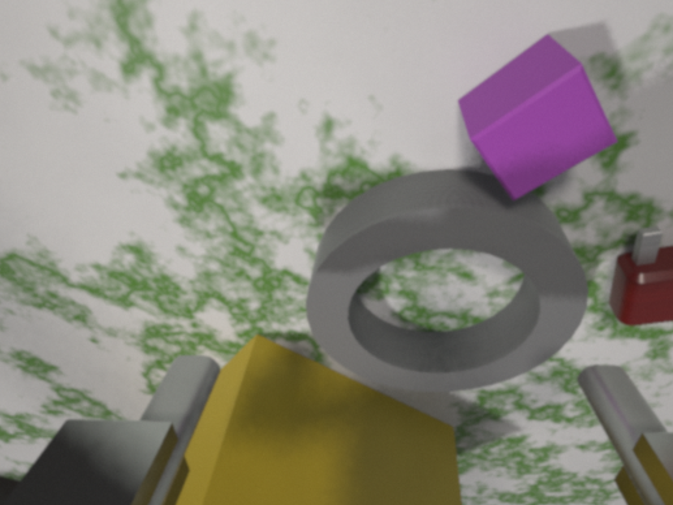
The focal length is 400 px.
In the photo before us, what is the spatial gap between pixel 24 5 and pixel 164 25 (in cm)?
4.0

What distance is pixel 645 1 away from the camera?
0.334 ft

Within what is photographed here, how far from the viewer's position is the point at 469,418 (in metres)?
0.254

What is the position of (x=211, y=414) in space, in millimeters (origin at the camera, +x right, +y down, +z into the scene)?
(-62, 83, 208)

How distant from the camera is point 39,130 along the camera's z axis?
0.151m

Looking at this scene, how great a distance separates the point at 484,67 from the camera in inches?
4.62

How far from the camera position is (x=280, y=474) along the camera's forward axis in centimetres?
17.8

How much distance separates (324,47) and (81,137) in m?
0.094

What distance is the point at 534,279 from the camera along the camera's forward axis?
5.42 inches

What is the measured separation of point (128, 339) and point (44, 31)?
15.6 cm

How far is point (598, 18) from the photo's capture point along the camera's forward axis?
10.6 cm

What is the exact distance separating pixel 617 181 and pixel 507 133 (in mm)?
67

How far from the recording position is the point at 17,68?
0.137m

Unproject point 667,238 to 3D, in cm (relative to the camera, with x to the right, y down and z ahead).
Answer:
(13.1, -0.5, 14.8)
